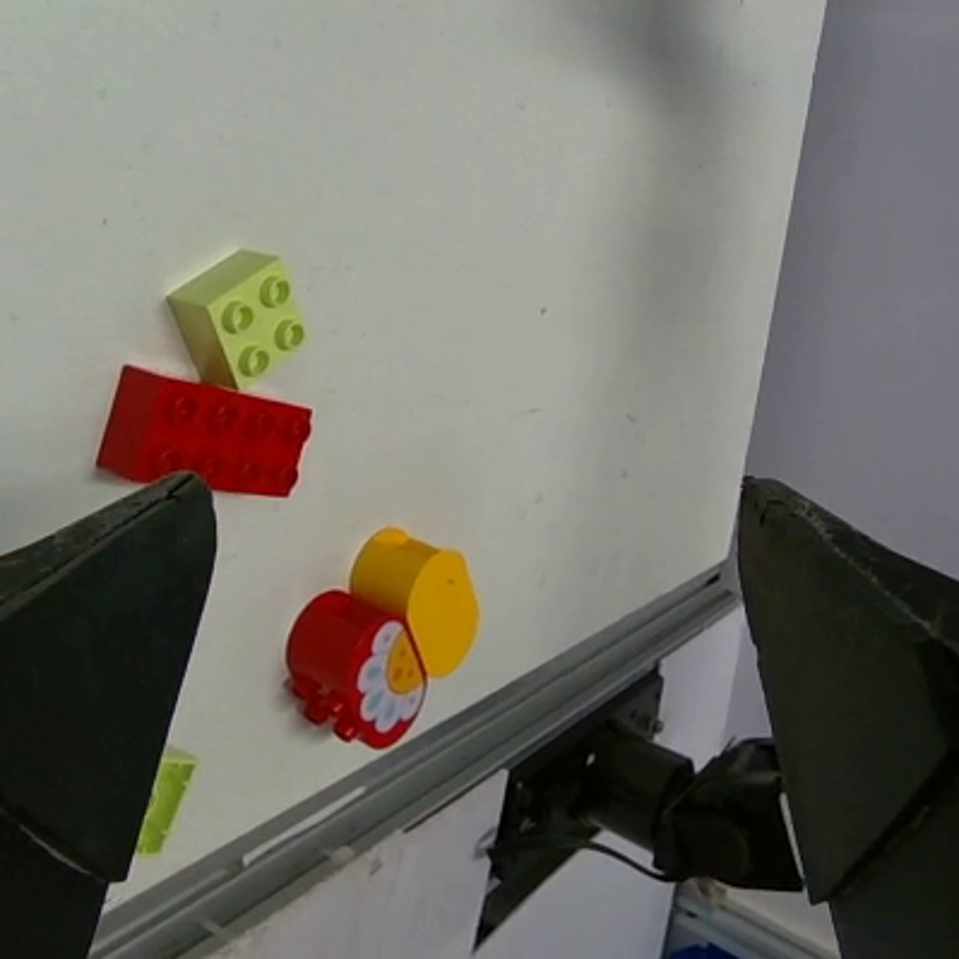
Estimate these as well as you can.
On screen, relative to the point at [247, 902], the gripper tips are higher.
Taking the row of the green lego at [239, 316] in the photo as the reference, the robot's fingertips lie below it.
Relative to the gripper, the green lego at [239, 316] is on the left.
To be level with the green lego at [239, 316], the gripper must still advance 11.7 cm.
